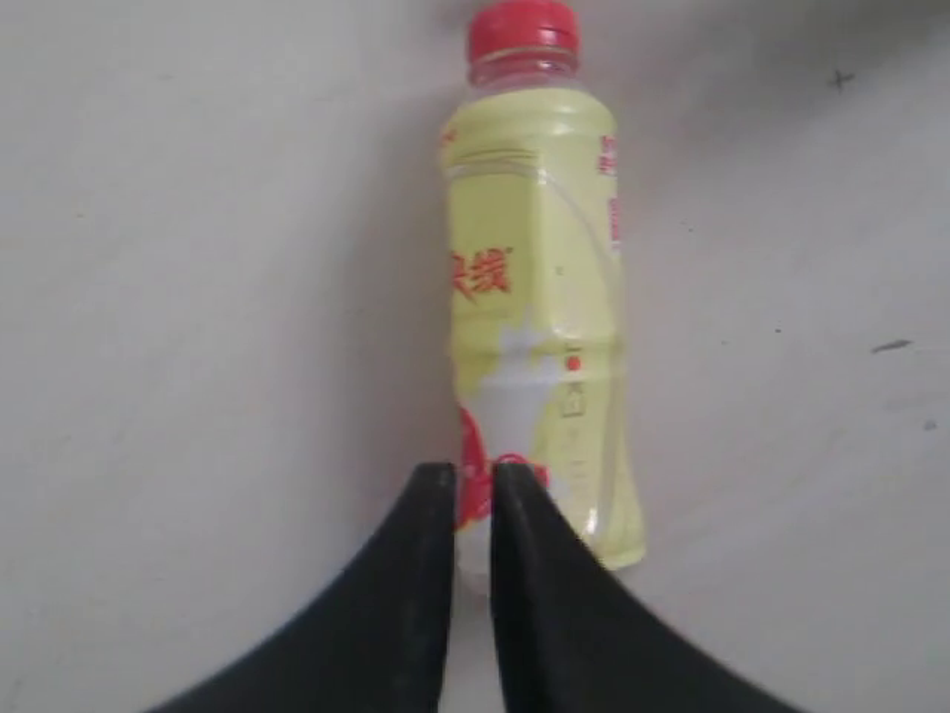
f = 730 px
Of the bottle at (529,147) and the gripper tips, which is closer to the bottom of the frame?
the gripper tips
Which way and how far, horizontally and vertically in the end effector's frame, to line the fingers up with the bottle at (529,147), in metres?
0.017 to the right / 0.042 up
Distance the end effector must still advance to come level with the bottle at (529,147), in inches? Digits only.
5.5
